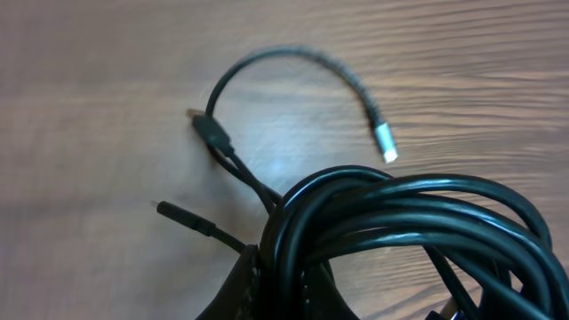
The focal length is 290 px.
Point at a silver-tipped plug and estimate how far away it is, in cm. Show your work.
Pixel: (384, 138)
Opposite edges: (379, 125), (392, 161)
Size in the image = √((392 − 379)² + (161 − 125)²) = 38 px
Physical size ≈ 3.0 cm
Depth = focal length × physical size ÷ size in the image = 290 × 3.0 ÷ 38 = 22.9 cm
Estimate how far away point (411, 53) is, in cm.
24.1
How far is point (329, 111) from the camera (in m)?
0.220
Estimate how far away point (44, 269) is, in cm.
17.3
